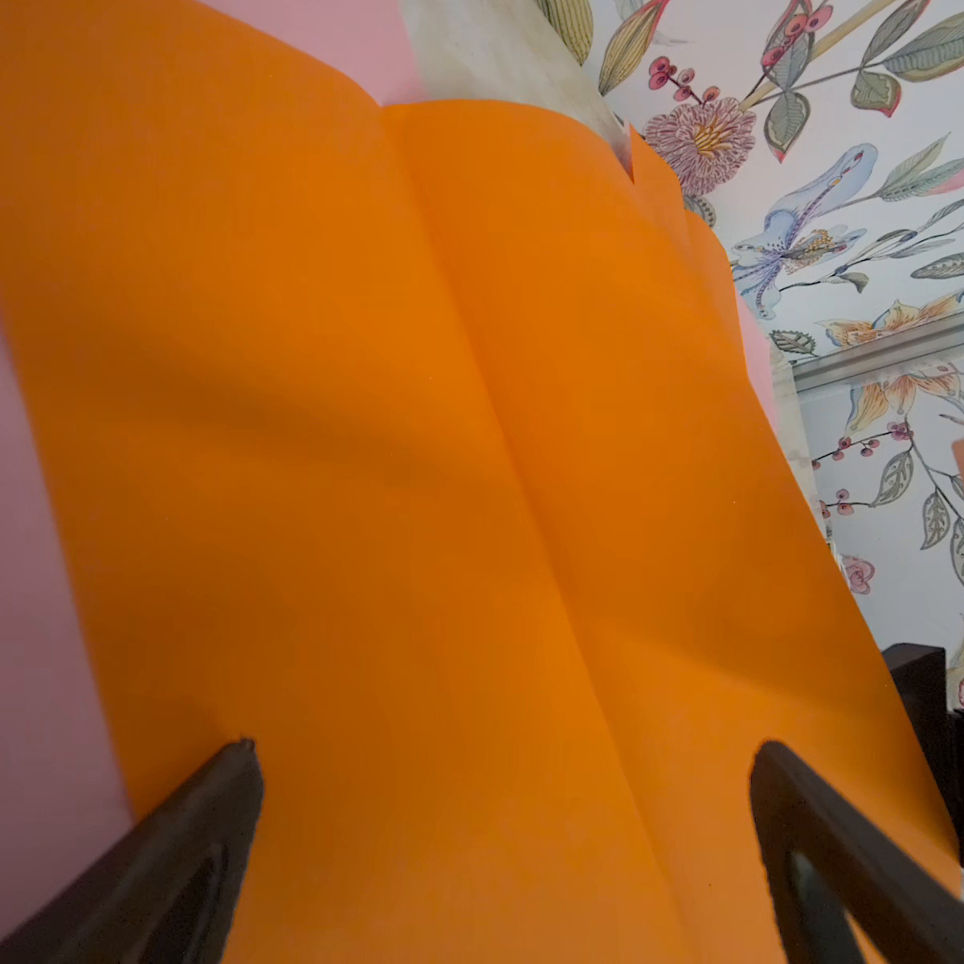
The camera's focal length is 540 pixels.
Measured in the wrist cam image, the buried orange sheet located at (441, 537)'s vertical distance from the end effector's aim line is 0.016 metres up.
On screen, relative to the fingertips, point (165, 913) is lower.
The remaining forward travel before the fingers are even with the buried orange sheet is 0.048 metres.
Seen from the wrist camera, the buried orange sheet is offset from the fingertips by 0.016 metres to the left.
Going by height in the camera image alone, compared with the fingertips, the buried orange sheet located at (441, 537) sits higher.
